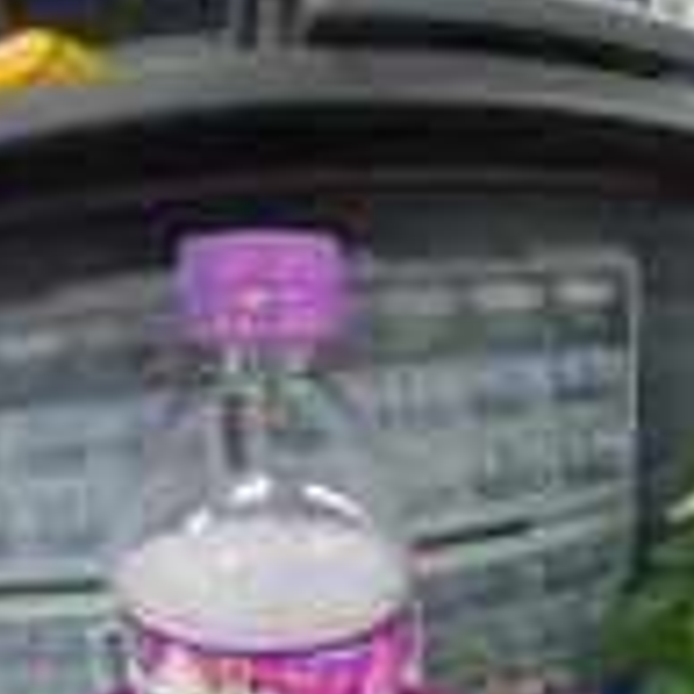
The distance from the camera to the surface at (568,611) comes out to 42.5cm.
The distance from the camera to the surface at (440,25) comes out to 22.5cm.
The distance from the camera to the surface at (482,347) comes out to 38.6cm.
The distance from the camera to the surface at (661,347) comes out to 61.1cm.
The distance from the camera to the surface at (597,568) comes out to 42.4cm.
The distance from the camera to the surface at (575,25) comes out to 21.9cm.
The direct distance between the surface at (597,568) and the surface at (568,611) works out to 3.9cm.
